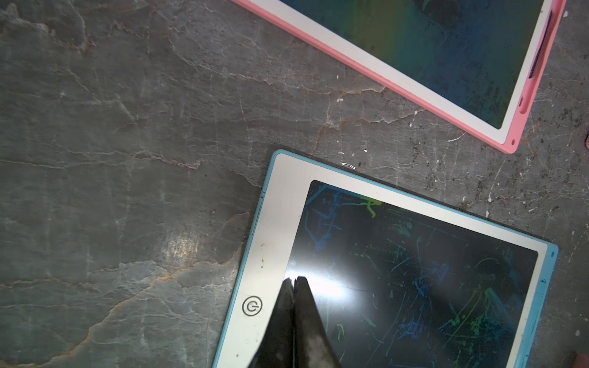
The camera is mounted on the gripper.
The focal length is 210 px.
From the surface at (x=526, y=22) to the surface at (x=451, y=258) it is 7.7 inches.
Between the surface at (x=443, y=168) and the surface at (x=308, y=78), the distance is 5.0 inches.
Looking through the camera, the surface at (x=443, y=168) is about 6.5 inches away.
